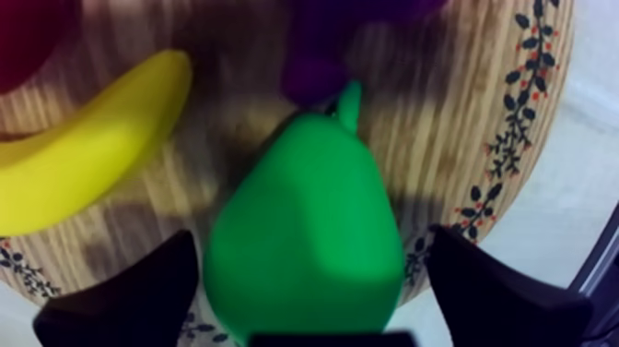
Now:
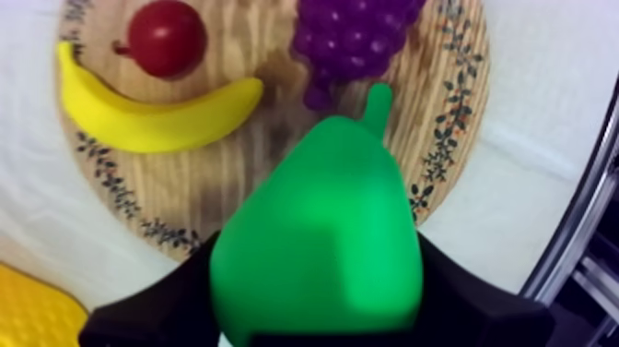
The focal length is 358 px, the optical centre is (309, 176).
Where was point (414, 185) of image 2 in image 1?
[474, 188]
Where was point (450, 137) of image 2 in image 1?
[527, 104]
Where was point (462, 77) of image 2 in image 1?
[541, 7]
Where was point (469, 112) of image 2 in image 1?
[551, 62]
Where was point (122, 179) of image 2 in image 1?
[21, 255]
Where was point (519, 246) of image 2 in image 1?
[584, 228]
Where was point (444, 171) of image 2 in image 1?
[517, 159]
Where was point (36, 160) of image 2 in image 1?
out of view
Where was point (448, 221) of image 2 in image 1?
[511, 220]
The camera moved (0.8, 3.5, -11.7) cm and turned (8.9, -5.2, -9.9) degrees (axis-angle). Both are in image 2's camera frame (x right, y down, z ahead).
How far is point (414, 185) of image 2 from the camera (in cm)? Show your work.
Match in image 1: (474, 188)
Lens distortion: too large to triangulate
Estimated depth ≈ 25.7 cm
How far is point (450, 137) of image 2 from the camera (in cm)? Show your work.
Match in image 1: (527, 104)
Lens distortion: too large to triangulate
Estimated depth ≈ 24.3 cm
